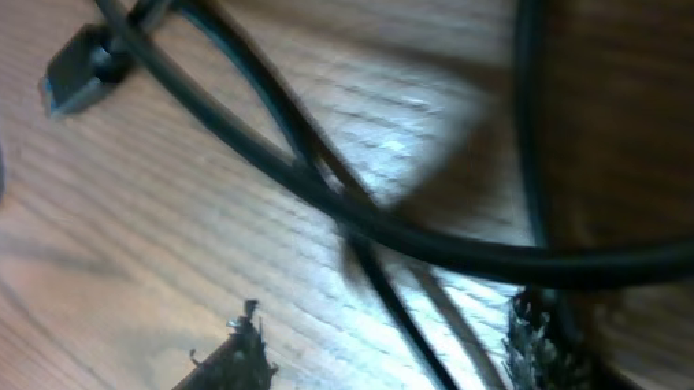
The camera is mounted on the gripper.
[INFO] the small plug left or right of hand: left
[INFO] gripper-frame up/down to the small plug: up: 5.4 cm
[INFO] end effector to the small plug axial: 4.5 cm
